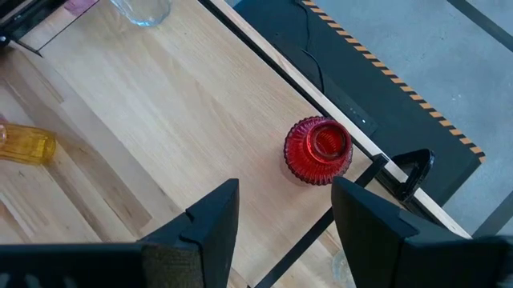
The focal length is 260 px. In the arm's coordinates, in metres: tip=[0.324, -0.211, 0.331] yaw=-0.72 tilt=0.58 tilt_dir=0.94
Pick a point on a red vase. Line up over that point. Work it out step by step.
Red vase: at (317, 150)
Where the gripper would land: (280, 197)
Offset right in the image ≈ 0.025 m
Offset up in the image ≈ 0.030 m
Image right, in the arm's axes = (cos(yaw), sin(yaw)) = (cos(-0.72), sin(-0.72)) = (0.752, -0.659)
Image up, in the arm's axes = (-sin(yaw), cos(yaw)) = (0.659, 0.752)
Move = offset right × image right + offset up × image up = 0.025 × (0.752, -0.659) + 0.030 × (0.659, 0.752) = (0.039, 0.006) m
Goal = tip + move = (0.324, -0.211) + (0.039, 0.006) = (0.363, -0.205) m
Distance to move = √(0.039² + 0.006²) = 0.039 m
Lined up before moving (within 0.02 m)? 0.039 ≥ 0.02, so no
